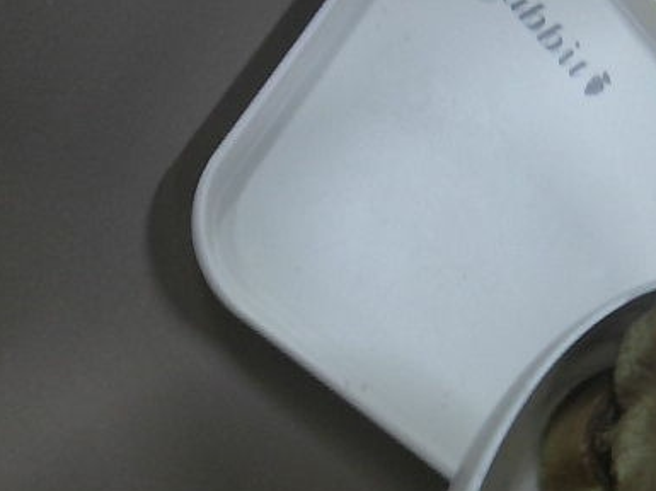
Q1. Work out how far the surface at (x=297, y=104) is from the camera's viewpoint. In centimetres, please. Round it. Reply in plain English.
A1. In this image, the depth of the surface at (x=297, y=104) is roughly 27 cm.

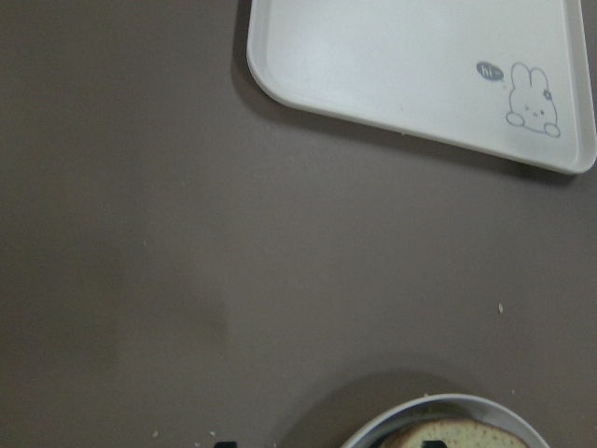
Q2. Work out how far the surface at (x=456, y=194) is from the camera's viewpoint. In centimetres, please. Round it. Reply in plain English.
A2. In this image, the depth of the surface at (x=456, y=194) is roughly 32 cm.

